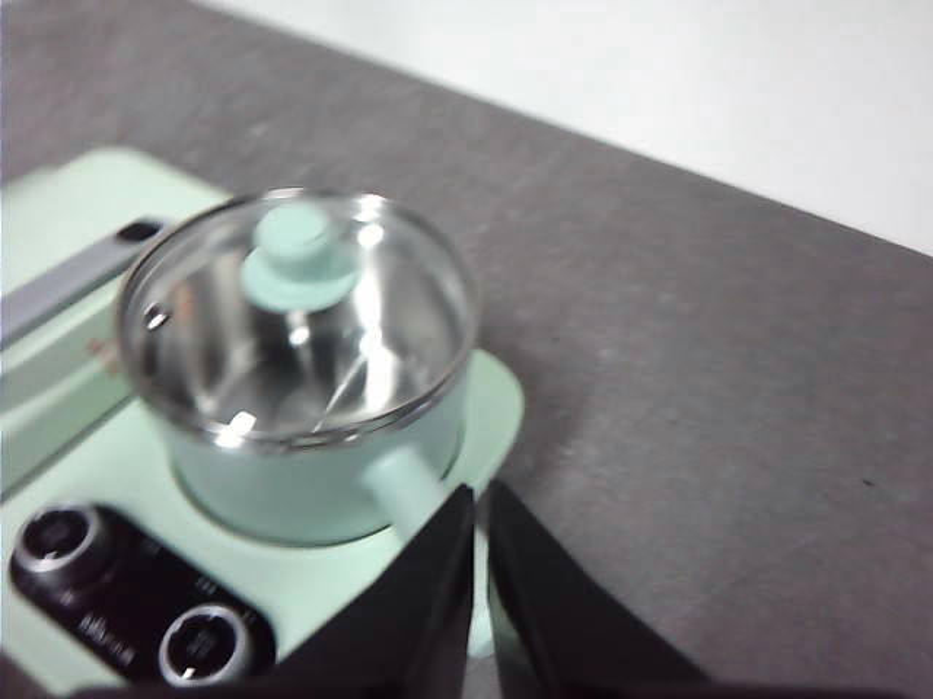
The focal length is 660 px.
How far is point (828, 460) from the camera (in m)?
0.45
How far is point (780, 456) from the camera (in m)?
0.44
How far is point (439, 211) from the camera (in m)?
0.60
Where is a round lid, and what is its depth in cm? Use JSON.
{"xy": [270, 350], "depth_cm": 33.1}
